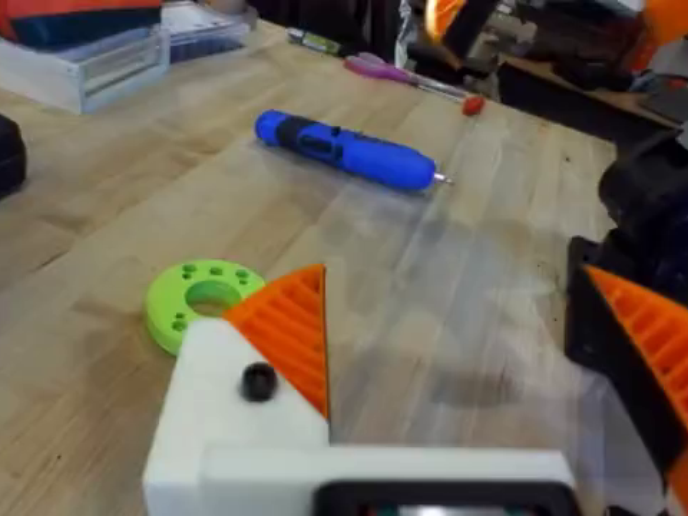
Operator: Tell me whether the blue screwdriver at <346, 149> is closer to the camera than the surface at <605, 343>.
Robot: no
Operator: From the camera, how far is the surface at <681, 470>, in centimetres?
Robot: 14.2 cm
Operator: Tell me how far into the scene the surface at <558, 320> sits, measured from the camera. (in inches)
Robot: 18.5 in
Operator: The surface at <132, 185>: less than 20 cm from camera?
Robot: no
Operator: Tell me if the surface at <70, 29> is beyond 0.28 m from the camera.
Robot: yes
